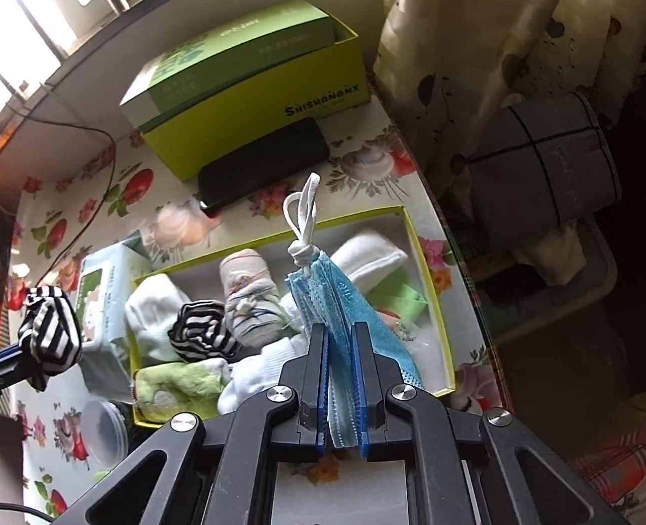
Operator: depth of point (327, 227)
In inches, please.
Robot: I'd estimate 10.2 in.
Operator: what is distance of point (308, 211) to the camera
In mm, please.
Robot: It's 130 mm away.
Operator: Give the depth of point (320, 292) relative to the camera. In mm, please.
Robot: Estimated at 119 mm.
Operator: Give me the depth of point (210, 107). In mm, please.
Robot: Depth: 298 mm.
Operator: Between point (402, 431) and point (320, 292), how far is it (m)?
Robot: Looks like 0.063 m.
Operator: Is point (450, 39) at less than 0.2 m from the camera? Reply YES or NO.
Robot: NO.
